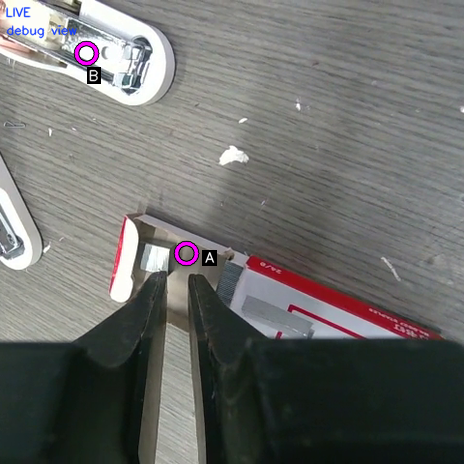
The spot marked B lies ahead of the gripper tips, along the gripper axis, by 53 mm.
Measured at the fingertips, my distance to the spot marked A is 12 mm.
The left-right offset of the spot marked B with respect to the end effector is 32 mm left.
